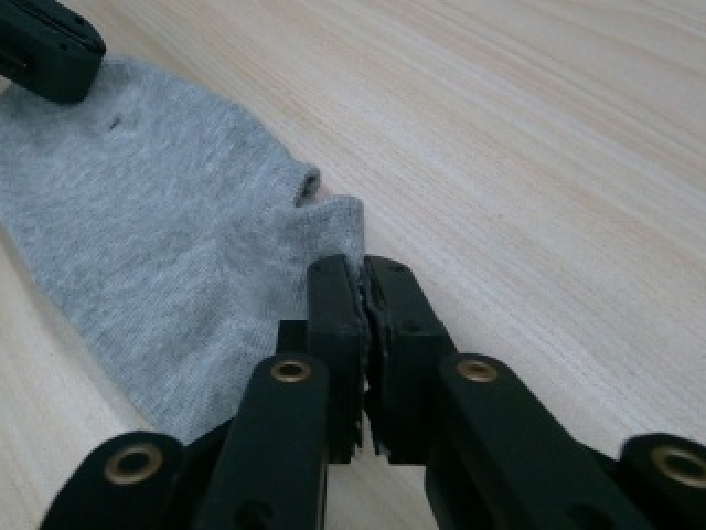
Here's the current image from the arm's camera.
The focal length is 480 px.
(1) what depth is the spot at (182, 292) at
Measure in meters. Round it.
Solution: ~0.13 m
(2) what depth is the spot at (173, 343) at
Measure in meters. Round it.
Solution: ~0.12 m
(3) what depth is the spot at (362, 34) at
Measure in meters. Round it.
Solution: ~0.19 m
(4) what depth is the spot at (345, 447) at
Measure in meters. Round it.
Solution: ~0.08 m
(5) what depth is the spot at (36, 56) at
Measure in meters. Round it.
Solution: ~0.15 m
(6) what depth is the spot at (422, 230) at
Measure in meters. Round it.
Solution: ~0.15 m
